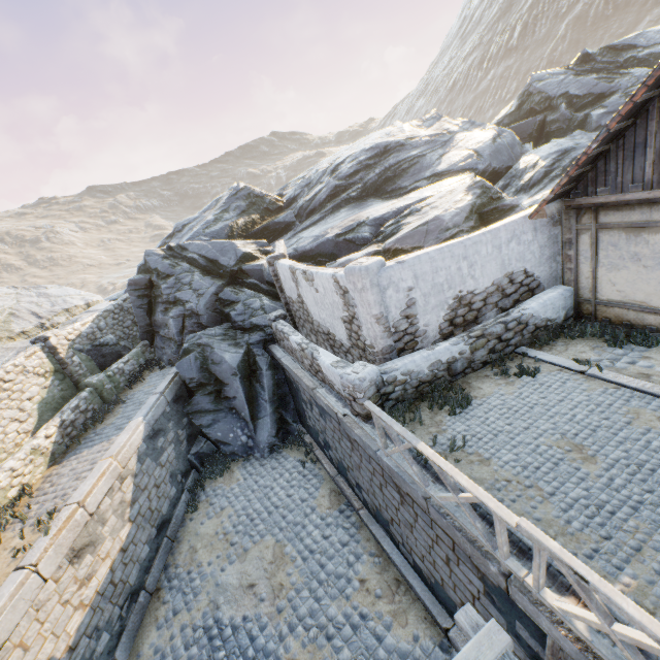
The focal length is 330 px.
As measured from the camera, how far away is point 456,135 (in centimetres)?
1966

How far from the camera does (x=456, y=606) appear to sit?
19.3 feet

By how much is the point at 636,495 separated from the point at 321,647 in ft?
21.2

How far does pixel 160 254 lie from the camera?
1519 cm

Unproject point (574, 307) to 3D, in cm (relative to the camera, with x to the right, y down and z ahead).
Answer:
(603, -55, 812)

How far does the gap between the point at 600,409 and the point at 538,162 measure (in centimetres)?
1521

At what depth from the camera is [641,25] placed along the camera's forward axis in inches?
2212

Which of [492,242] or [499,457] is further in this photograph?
[492,242]

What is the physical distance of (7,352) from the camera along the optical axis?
14.2 metres

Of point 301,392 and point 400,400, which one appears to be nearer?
point 400,400

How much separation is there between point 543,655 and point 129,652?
349 inches

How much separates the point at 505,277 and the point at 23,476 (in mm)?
13724

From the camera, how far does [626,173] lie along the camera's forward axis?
601 cm

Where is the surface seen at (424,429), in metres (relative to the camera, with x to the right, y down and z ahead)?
(1.91, 2.01, 6.67)

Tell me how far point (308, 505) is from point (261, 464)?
2903 mm

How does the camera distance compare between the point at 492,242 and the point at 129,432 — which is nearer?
the point at 492,242

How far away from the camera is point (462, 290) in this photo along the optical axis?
25.1 ft

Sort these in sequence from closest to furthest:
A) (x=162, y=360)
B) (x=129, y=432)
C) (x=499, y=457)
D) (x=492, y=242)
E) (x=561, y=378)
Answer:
(x=499, y=457), (x=561, y=378), (x=492, y=242), (x=129, y=432), (x=162, y=360)

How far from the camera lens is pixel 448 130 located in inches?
802

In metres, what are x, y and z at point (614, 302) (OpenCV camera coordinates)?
(6.33, -0.61, 7.35)

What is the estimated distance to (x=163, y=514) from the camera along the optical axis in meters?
10.3

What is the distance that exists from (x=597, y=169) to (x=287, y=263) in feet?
26.6

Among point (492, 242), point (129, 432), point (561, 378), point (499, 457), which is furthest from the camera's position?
point (129, 432)
